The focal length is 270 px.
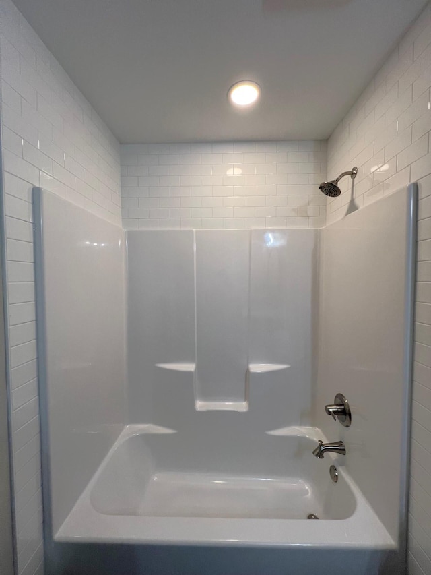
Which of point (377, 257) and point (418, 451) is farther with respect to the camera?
point (377, 257)

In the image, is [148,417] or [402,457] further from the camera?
[148,417]

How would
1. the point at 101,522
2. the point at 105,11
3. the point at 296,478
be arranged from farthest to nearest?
the point at 296,478
the point at 101,522
the point at 105,11

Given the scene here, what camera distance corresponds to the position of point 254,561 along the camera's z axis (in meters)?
1.01

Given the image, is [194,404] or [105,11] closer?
[105,11]

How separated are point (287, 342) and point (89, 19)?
1834 millimetres

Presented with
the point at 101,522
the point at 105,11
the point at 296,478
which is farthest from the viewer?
the point at 296,478

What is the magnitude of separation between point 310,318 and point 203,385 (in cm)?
87

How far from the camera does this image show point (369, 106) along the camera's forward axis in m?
1.27

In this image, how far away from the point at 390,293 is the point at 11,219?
1367 mm

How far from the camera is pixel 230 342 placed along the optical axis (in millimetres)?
1838

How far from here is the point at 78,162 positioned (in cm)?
129

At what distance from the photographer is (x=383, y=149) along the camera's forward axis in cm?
116

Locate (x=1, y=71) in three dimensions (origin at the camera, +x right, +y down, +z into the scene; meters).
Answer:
(-0.66, -0.67, 0.82)

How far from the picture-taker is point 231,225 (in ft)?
6.11

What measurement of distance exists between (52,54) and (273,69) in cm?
92

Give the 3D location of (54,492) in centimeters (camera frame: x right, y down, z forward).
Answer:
(-62, 79, 102)

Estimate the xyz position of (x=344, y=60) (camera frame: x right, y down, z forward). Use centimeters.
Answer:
(54, -95, 111)

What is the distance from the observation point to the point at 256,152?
1821 millimetres

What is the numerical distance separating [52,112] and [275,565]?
197 cm

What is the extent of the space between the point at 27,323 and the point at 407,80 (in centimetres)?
164

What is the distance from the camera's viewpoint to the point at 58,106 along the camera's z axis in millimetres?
1124

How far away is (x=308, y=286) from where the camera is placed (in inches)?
71.1
